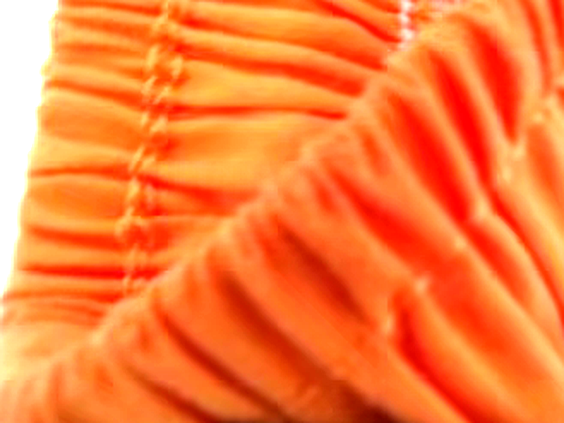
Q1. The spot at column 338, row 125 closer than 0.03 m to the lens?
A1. no

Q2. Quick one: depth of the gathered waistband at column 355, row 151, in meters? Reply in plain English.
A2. 0.074 m, roughly.

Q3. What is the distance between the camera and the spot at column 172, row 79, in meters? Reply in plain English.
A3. Maybe 0.110 m.

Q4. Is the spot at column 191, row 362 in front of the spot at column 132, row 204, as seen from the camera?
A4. yes

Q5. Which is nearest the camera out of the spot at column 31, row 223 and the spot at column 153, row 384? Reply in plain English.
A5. Going with the spot at column 153, row 384.

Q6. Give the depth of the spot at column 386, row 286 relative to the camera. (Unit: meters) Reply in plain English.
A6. That's 0.076 m.

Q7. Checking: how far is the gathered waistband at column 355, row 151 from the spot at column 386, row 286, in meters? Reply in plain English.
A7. I'd say 0.016 m.

